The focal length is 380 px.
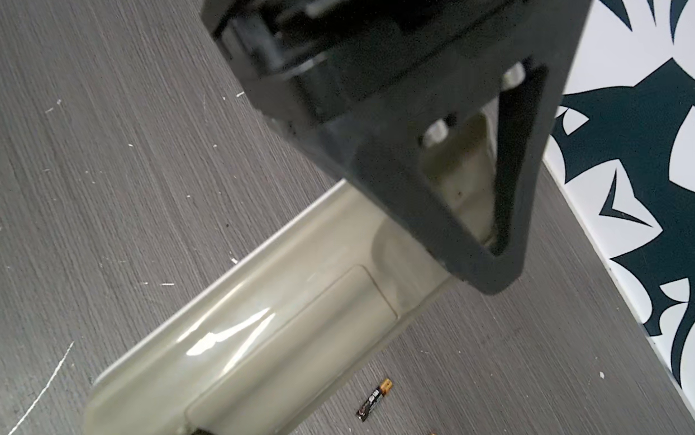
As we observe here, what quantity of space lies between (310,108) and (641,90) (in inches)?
21.31

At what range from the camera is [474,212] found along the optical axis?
0.11 meters

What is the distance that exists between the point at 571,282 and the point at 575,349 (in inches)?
3.32

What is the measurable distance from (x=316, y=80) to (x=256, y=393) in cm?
7.5

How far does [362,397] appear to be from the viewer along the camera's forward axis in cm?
34.9

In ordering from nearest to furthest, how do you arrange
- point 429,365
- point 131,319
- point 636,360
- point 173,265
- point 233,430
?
point 233,430 < point 131,319 < point 173,265 < point 429,365 < point 636,360

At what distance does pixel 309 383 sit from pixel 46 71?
428 mm

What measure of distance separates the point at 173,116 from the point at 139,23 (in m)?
0.11

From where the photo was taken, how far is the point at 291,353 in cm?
9.9

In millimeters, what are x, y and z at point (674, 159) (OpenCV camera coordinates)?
(400, -66, 428)

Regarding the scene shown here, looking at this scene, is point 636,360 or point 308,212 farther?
point 636,360

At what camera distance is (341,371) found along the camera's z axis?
105mm

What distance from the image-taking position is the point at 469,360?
39.1cm

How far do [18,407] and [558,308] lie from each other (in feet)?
1.75

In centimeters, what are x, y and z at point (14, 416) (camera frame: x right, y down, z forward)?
(-23.8, 13.6, 28.4)

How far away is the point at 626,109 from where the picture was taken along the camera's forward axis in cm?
46.0

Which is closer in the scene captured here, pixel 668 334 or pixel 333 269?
pixel 333 269

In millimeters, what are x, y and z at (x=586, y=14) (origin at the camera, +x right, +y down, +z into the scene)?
(52, -41, 80)

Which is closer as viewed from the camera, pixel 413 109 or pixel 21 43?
pixel 413 109

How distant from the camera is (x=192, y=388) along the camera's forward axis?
0.09 m

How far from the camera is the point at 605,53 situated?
0.47 metres

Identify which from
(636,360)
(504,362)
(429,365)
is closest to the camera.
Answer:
(429,365)

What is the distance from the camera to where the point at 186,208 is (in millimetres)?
375
